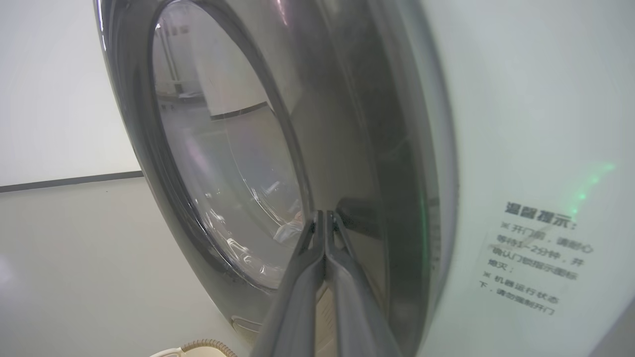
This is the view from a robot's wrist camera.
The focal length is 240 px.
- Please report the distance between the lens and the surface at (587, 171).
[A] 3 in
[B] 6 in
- A
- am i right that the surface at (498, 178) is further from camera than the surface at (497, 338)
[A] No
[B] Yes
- A
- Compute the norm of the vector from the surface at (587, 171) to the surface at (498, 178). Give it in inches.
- 1 in.
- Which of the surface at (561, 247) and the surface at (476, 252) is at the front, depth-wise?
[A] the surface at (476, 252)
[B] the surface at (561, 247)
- B
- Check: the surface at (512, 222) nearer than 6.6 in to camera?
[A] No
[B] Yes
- B
